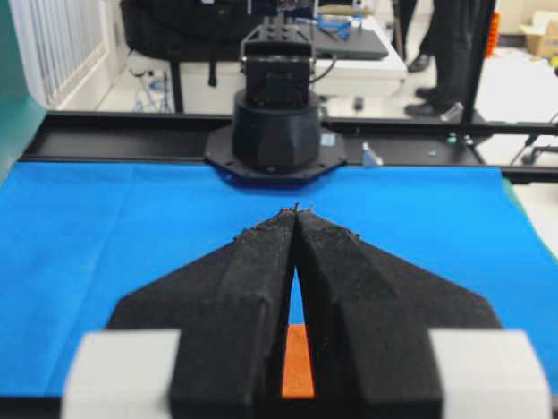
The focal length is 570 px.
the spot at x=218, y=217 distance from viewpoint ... 67 cm.
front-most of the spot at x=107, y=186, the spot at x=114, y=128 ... The spot at x=107, y=186.
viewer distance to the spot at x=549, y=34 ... 399 cm.
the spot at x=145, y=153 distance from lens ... 82 cm.
